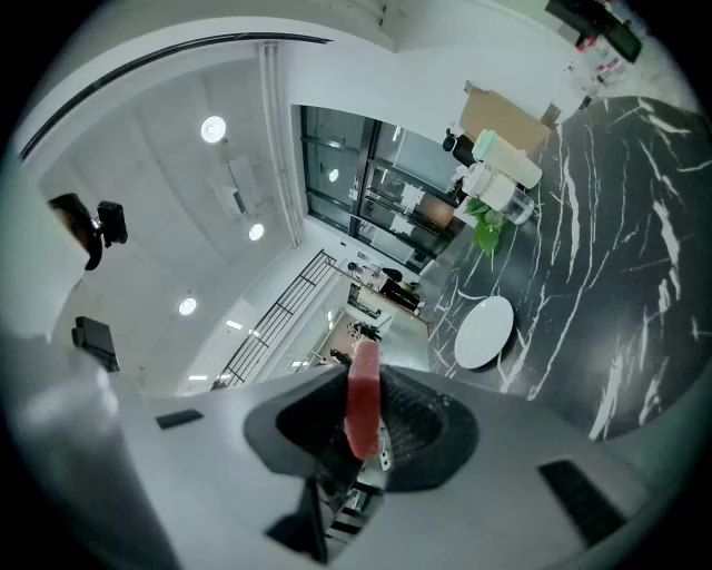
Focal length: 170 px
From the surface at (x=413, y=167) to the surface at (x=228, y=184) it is 4.24 m.
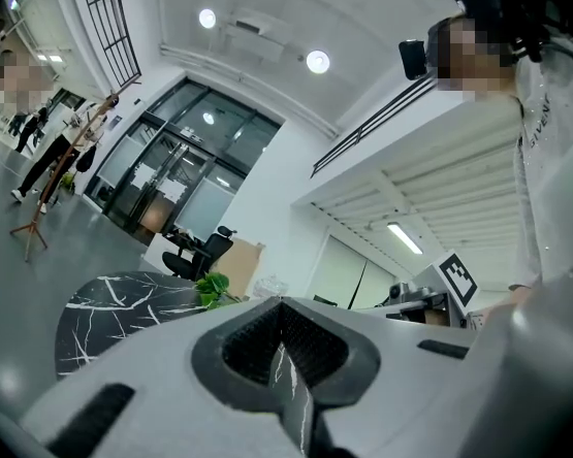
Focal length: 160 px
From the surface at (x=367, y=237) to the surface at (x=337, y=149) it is 2.45 m.
